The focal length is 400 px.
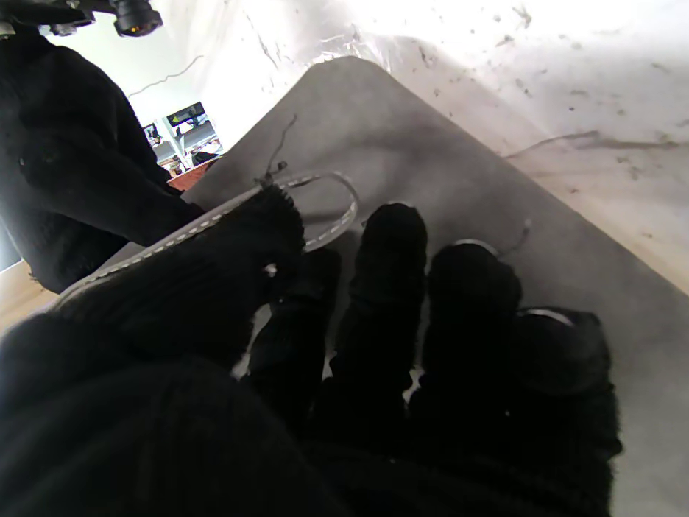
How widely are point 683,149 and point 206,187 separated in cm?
16.9

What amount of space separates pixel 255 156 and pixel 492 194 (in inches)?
3.81

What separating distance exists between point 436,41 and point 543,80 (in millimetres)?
59

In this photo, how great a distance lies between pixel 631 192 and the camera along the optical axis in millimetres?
152

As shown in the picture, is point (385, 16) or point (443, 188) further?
point (385, 16)

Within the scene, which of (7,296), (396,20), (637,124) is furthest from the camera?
(7,296)

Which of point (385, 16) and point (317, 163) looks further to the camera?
point (385, 16)

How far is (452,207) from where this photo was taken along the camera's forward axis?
15.4 cm

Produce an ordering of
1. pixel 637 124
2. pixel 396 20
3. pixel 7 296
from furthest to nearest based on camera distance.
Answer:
pixel 7 296 → pixel 396 20 → pixel 637 124

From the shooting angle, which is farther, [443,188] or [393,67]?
[393,67]

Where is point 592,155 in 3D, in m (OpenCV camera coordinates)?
(0.092, -0.039, 0.157)

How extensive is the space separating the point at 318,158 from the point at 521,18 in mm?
90

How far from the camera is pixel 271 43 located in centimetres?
35.2

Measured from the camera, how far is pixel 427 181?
0.519ft

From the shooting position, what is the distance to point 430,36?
0.194 meters

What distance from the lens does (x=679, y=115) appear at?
12.6 centimetres

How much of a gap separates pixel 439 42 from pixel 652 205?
0.113 metres

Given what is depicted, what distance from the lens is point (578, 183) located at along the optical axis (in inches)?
6.59

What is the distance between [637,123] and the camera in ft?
0.452

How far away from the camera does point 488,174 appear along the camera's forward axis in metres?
0.155

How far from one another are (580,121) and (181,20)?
24.19 inches

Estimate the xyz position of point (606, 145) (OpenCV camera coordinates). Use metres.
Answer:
(0.094, -0.041, 0.150)

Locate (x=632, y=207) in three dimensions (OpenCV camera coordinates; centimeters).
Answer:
(10.5, -1.9, 15.4)
